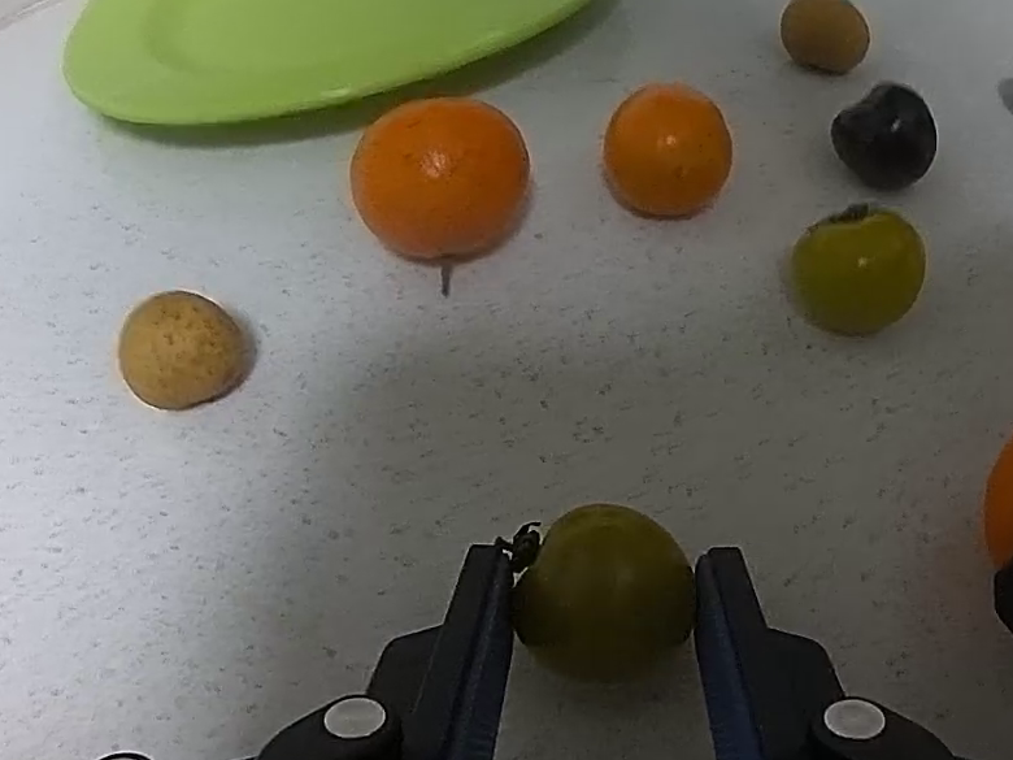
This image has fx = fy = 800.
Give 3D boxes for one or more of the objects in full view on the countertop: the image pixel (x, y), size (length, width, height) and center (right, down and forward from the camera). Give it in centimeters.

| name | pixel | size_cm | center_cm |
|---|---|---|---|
| small brown potato | [178, 350] | [2.5, 1.9, 2.2] | [-6.8, -0.4, 16.1] |

